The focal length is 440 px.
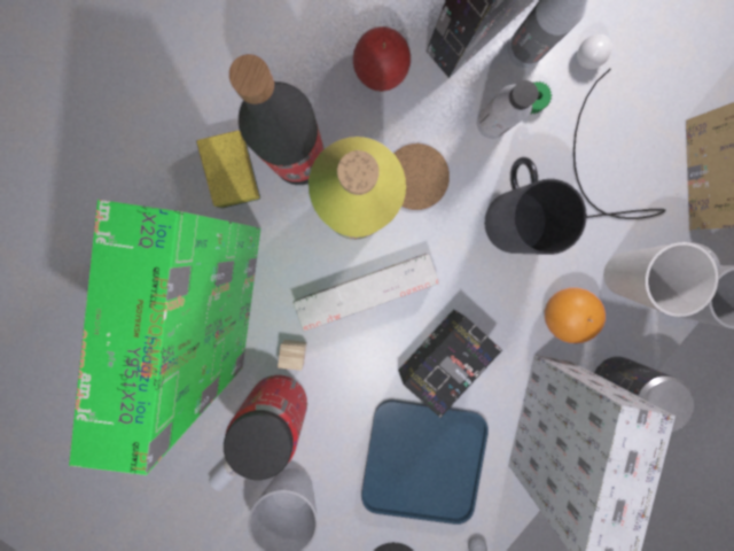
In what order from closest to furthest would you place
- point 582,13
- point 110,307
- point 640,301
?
1. point 110,307
2. point 582,13
3. point 640,301

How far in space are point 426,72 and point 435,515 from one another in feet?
2.12

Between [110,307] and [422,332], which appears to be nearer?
[110,307]

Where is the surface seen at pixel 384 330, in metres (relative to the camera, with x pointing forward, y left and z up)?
(0.639, -0.026, -0.079)

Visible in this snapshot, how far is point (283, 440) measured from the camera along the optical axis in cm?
49.6

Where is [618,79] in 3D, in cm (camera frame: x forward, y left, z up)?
(62.7, -36.0, 28.0)

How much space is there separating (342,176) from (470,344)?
341 mm

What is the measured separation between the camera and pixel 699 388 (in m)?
1.41

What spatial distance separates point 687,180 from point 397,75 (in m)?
0.45

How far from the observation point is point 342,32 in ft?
2.00

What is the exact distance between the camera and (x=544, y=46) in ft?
1.82

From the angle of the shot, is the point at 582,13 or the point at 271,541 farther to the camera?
the point at 271,541

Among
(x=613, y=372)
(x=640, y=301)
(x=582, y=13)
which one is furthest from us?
(x=613, y=372)

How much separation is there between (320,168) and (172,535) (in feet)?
1.98

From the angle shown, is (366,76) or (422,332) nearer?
(366,76)

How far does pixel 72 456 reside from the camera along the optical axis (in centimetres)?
33.3

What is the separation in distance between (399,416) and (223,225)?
0.38 metres

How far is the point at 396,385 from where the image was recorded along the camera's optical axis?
645mm

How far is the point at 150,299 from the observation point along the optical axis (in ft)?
1.07

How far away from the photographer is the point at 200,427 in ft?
2.10

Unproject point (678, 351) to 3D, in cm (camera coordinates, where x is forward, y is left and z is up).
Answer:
(140.4, -99.8, -24.4)

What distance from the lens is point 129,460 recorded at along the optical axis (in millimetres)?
335

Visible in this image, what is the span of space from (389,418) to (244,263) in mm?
307
